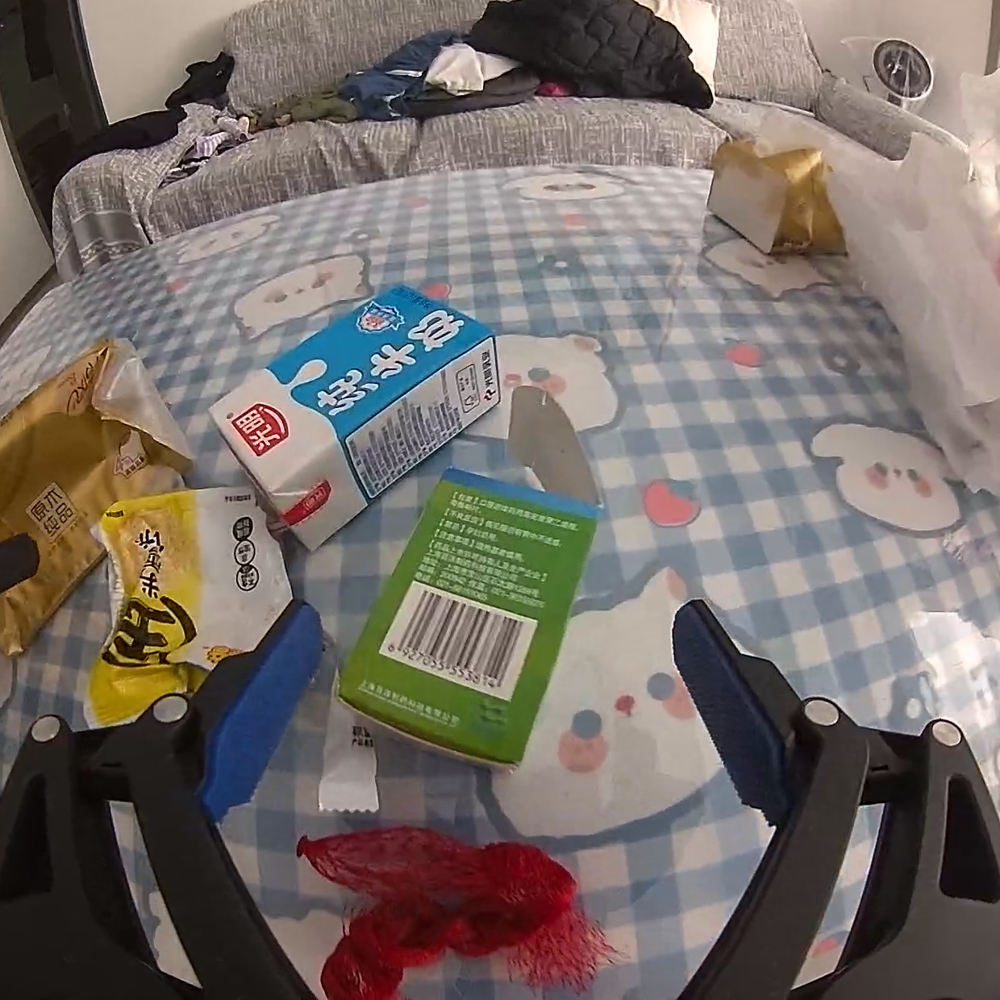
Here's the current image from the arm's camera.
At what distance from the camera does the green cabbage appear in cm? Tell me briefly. There isn't a green cabbage in this view.
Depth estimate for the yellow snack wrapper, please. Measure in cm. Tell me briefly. 14.7 centimeters from the camera.
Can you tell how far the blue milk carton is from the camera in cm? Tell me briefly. 17.4 centimeters or so.
